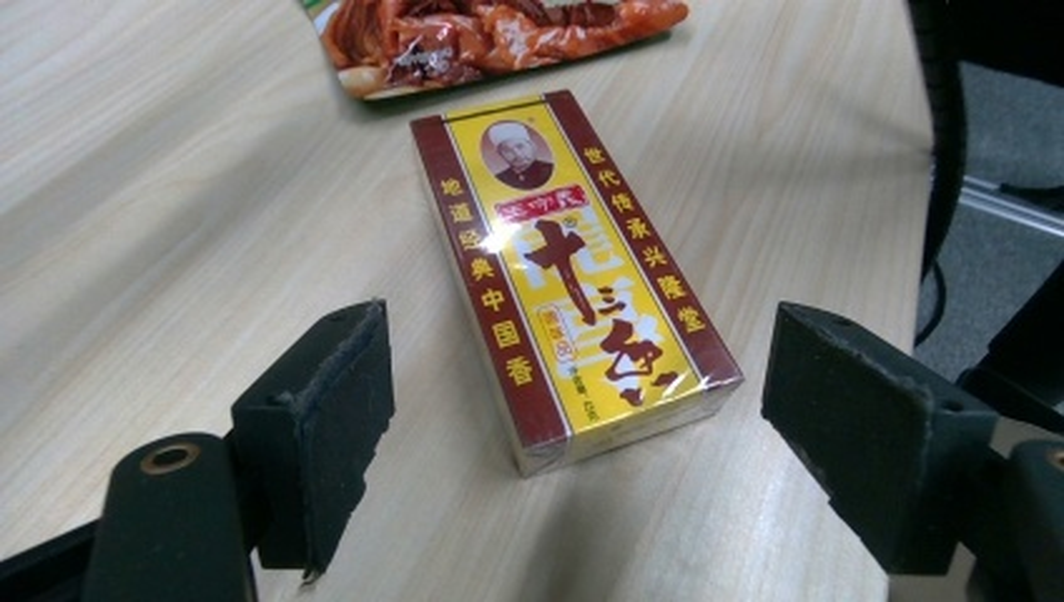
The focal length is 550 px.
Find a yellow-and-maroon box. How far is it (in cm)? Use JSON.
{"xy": [616, 369], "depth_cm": 13.5}
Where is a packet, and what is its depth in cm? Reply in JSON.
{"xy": [407, 46], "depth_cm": 22.9}
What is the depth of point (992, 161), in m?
1.182
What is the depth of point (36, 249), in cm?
17.8
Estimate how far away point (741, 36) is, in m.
0.260
